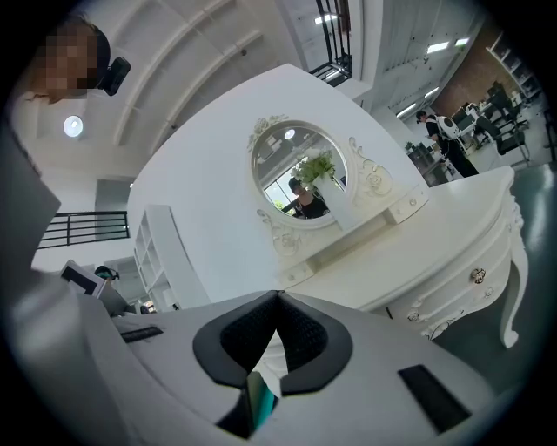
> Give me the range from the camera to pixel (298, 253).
63.2 cm
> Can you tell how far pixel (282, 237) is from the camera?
65.6 cm
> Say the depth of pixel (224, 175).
79.9 cm
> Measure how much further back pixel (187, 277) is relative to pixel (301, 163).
46.1 cm
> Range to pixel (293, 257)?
63.9 cm
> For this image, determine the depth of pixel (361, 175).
50.1 cm
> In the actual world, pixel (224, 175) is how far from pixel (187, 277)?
88.8 cm
